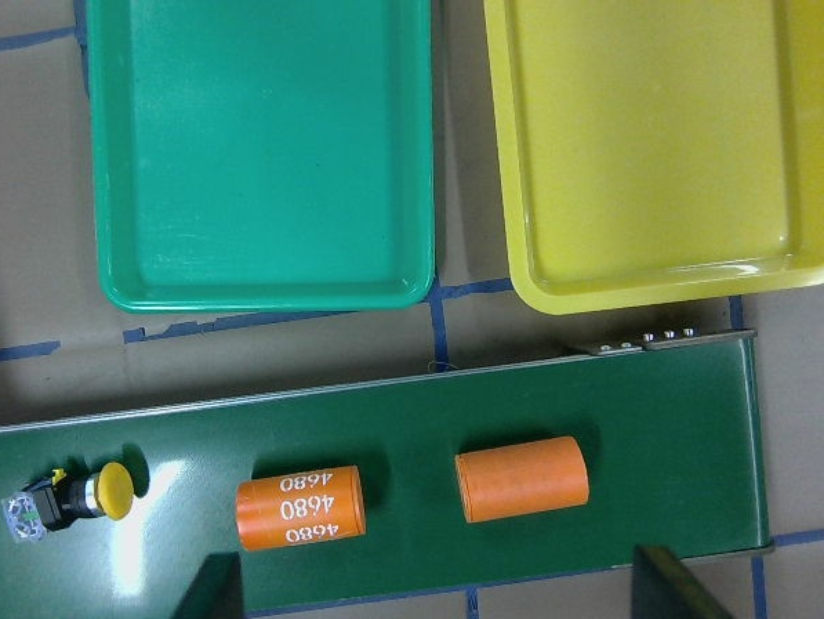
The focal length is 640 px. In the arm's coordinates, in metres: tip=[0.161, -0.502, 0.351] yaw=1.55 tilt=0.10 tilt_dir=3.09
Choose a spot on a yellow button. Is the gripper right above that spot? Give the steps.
Yellow button: at (113, 482)
Spot straight below the gripper: (403, 410)
Gap right in the picture ≈ -0.200 m
Gap up in the picture ≈ -0.045 m
Picture right, in the arm's axes = (cos(yaw), sin(yaw)) = (cos(1.55), sin(1.55)) = (0.021, 1.000)
Picture up, in the arm's axes = (-sin(yaw), cos(yaw)) = (-1.000, 0.021)
Move = gap right * picture right + gap up * picture up = -0.200 * (0.021, 1.000) + (-0.045) * (-1.000, 0.021) = (0.041, -0.201) m
Goal = tip + move = (0.161, -0.502) + (0.041, -0.201) = (0.202, -0.703) m
Distance to move = sqrt(0.041^2 + (-0.201)^2) = 0.205 m
Lined up (within 0.02 m)? 0.205 >= 0.02, so no
